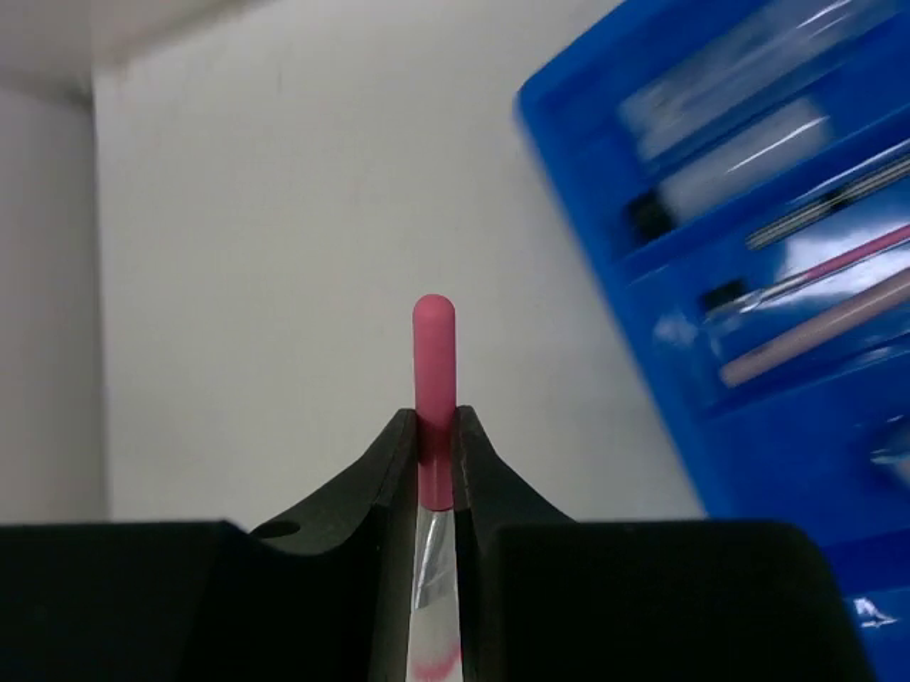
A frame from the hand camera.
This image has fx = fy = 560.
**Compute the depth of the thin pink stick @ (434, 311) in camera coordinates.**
13.4 centimetres

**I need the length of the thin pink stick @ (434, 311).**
5.4 centimetres

